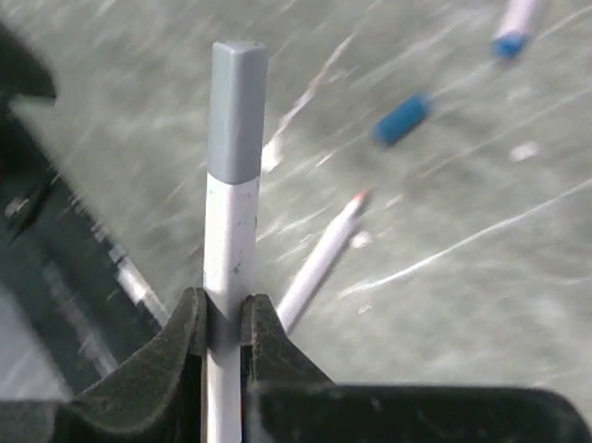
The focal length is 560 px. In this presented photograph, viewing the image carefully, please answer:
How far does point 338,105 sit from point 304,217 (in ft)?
0.224

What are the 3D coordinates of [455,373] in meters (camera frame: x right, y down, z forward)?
(0.081, 0.078, 0.287)

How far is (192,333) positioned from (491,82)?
0.234 m

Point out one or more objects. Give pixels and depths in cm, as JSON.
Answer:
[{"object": "loose blue cap", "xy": [402, 119], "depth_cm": 29.9}, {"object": "uncapped white pen", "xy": [317, 266], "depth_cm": 32.0}]

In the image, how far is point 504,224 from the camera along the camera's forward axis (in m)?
0.280

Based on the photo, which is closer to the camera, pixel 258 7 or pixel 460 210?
pixel 460 210

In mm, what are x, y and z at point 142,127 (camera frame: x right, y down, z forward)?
(-113, -69, 400)

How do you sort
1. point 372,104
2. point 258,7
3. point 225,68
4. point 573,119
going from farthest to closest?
point 258,7 → point 372,104 → point 573,119 → point 225,68

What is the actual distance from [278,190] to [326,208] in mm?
35

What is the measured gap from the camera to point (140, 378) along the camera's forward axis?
8.4cm

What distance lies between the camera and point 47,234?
0.442 m

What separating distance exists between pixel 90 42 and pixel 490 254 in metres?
0.339

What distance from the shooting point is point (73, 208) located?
1.412 ft

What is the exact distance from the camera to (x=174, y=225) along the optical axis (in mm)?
381

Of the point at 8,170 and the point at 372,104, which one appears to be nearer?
the point at 372,104

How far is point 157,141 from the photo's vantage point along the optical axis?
0.392 m

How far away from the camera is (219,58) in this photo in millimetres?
119

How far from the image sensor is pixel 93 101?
0.426 metres
